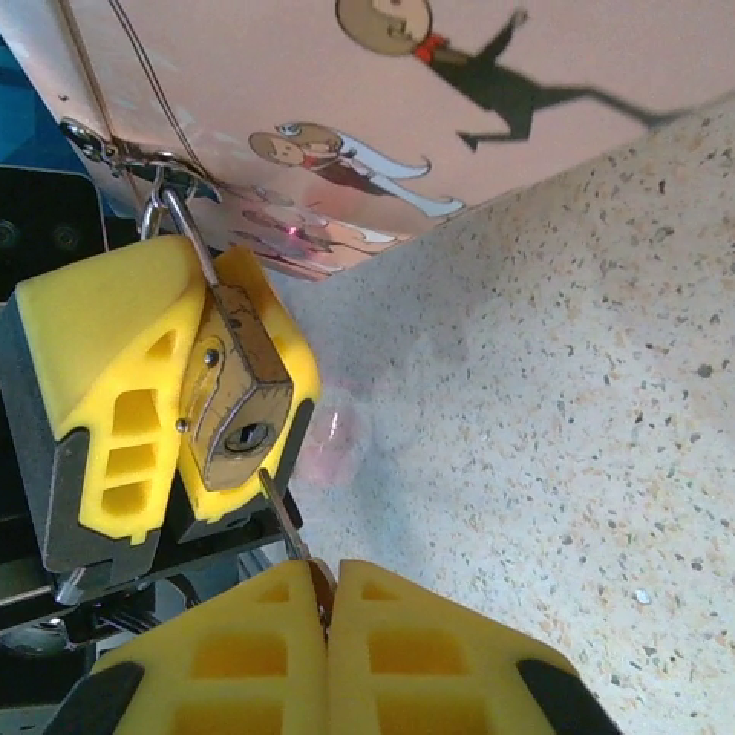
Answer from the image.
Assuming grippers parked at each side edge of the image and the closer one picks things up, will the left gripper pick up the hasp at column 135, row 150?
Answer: Yes.
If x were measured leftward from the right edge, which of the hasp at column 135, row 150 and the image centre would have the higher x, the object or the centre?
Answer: The object.
